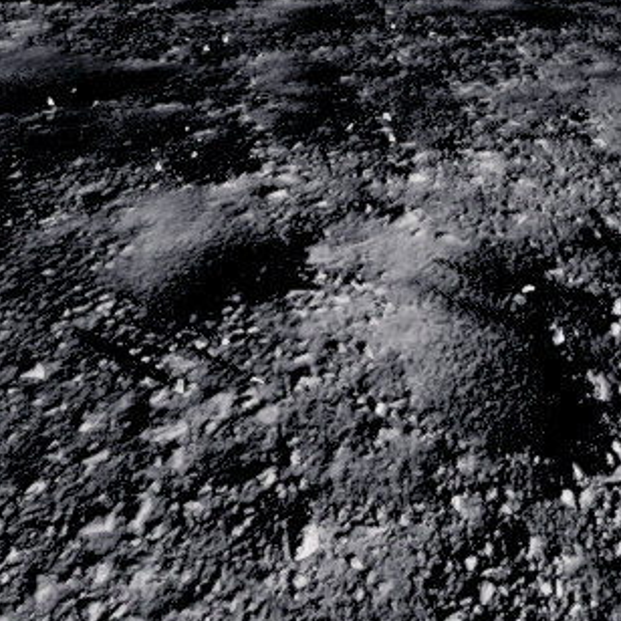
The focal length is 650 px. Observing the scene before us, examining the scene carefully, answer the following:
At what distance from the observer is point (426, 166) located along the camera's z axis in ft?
10.0

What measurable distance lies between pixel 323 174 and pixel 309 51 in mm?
2001

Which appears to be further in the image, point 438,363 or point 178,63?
point 178,63

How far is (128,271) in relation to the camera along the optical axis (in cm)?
218

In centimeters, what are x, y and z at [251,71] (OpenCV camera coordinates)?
(-39, -149, 401)

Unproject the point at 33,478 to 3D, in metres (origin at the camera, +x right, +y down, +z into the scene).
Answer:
(-0.68, 0.41, 1.51)

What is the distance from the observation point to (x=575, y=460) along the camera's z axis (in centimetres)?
183

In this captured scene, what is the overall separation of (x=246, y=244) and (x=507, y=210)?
3.79 feet

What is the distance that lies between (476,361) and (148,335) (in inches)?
40.0

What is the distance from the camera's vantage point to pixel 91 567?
1.36 meters

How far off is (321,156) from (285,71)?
4.34 feet

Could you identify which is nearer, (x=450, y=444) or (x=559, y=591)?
(x=559, y=591)

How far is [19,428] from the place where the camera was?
161 centimetres

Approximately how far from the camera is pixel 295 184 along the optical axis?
2.79 metres

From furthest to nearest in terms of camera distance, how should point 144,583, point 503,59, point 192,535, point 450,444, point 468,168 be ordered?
point 503,59 → point 468,168 → point 450,444 → point 192,535 → point 144,583

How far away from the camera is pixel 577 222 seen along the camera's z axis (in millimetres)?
2864

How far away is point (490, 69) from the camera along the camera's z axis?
4.50m

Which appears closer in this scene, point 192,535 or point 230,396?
point 192,535

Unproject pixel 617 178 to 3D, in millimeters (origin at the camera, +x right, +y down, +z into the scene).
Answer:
(1414, -620, 3267)

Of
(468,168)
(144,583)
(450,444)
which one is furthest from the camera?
(468,168)

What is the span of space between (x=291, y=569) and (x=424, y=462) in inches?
19.0

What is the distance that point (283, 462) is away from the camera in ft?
5.46

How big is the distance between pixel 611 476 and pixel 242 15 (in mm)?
4666
